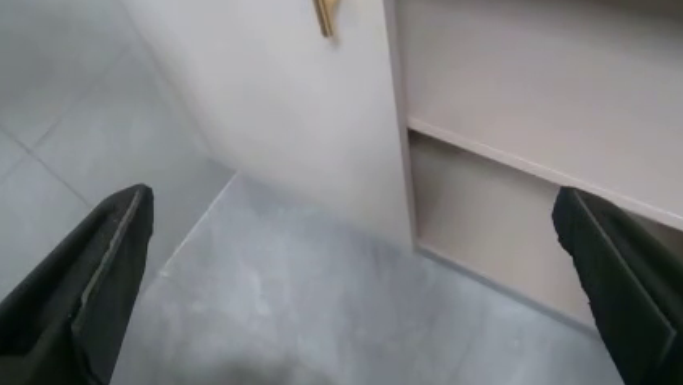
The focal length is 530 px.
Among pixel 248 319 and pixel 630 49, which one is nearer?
pixel 630 49

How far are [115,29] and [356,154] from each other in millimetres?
376

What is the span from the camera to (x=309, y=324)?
90.2 centimetres

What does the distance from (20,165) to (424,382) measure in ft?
2.177

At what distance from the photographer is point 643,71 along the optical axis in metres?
0.573

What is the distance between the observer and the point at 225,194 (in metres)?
1.068

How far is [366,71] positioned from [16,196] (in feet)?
1.704

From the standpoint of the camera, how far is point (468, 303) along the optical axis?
0.874 metres

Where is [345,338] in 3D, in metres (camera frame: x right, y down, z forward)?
(0.007, 0.246, 0.879)

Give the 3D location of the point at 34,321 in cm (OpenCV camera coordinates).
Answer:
(-4.9, 2.1, 8.2)

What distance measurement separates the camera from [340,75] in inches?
20.88

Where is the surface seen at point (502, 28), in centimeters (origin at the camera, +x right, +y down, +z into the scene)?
(18.8, -19.2, 63.5)

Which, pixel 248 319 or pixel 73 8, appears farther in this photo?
pixel 248 319

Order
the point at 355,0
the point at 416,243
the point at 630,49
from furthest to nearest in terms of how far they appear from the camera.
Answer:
the point at 416,243
the point at 630,49
the point at 355,0

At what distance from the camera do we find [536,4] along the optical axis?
2.119 ft

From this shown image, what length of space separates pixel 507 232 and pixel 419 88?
302 mm

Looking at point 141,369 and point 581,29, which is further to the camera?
point 141,369

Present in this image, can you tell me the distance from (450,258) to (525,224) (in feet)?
0.394

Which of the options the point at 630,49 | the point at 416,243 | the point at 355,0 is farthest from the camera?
the point at 416,243

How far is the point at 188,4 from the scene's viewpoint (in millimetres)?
588

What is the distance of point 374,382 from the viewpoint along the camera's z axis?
833 mm

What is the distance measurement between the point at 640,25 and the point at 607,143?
0.168 m

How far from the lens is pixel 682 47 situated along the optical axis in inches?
22.88
